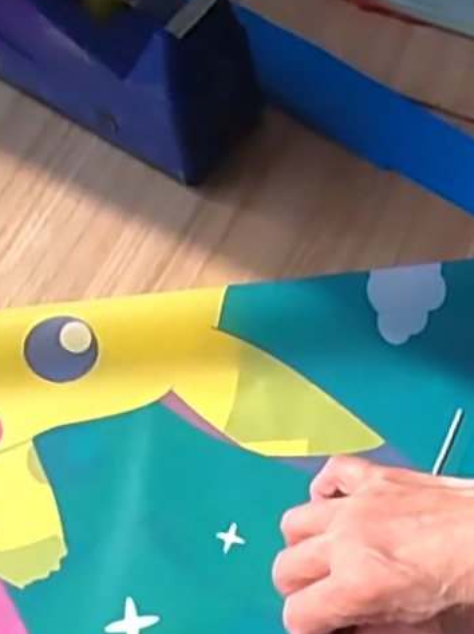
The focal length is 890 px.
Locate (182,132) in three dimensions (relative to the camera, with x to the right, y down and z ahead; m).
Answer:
(-0.027, -0.095, 0.479)

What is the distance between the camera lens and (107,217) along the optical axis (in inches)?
20.34

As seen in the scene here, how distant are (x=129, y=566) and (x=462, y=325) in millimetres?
202

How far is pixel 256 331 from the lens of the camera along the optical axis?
1.520 ft

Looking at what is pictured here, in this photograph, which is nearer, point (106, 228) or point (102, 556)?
point (102, 556)

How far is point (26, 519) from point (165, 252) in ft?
0.525

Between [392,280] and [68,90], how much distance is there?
0.694 ft

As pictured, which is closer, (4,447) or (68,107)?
(4,447)

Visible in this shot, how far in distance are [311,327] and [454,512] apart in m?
0.151

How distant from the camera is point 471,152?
509 millimetres

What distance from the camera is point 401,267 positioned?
458 millimetres

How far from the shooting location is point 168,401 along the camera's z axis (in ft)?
1.506

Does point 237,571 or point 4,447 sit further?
point 4,447

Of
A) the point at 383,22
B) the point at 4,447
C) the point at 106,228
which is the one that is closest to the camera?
the point at 4,447

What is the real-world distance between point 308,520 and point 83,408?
13.9 centimetres

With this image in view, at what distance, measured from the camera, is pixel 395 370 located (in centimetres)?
44.7

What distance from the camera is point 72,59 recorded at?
0.496m

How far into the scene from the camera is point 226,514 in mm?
427

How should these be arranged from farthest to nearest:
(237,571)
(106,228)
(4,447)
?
(106,228) > (4,447) > (237,571)

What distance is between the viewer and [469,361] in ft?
1.455

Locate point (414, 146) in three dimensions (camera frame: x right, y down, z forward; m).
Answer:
(0.101, -0.095, 0.510)

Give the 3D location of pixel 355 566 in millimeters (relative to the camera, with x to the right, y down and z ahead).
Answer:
(46, 97, 337)

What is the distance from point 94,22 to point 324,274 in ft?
0.569
